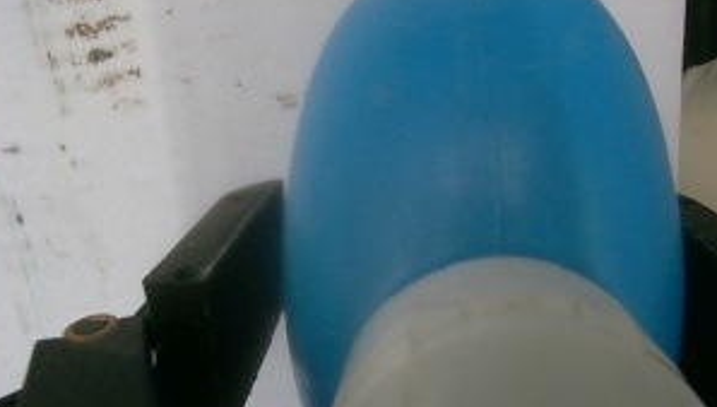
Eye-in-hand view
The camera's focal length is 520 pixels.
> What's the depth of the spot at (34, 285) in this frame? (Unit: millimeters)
255 millimeters
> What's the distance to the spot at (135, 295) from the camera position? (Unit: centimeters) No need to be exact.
25 centimeters
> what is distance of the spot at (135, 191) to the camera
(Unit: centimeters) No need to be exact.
24 centimeters
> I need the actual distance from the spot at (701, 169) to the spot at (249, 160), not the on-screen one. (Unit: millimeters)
300 millimeters
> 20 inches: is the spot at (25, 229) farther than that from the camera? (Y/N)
N
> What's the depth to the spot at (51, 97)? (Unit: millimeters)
231 millimeters
